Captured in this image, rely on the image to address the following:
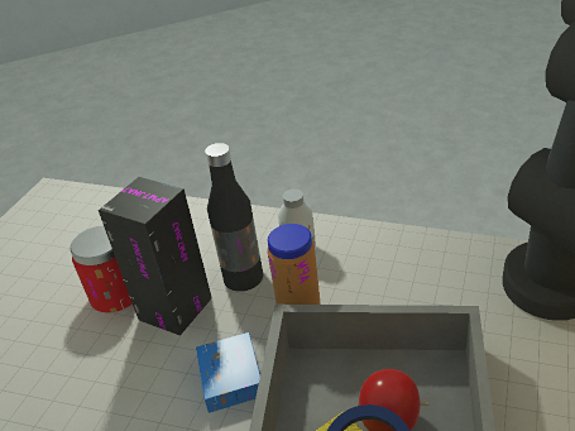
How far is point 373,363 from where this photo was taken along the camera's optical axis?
0.832 m

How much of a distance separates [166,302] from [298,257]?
0.630ft

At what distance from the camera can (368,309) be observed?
809 mm

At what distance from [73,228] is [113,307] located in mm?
235

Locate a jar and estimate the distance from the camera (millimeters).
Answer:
(293,266), 822 millimeters

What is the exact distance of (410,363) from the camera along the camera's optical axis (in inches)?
32.44

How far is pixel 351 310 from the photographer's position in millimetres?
811

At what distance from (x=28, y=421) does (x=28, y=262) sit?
0.307 m

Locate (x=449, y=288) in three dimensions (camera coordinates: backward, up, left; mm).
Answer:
(-919, -108, -236)

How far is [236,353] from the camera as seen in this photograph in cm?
84.1

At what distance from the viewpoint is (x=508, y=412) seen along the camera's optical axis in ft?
2.472

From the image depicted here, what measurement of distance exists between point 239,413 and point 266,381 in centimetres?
8.7

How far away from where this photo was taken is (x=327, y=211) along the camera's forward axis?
2288 mm

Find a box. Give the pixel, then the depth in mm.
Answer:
[157,253], 821 mm

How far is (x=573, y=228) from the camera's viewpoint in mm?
741

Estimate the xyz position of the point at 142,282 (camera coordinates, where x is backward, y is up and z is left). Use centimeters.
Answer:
(-87.4, -8.7, 18.8)
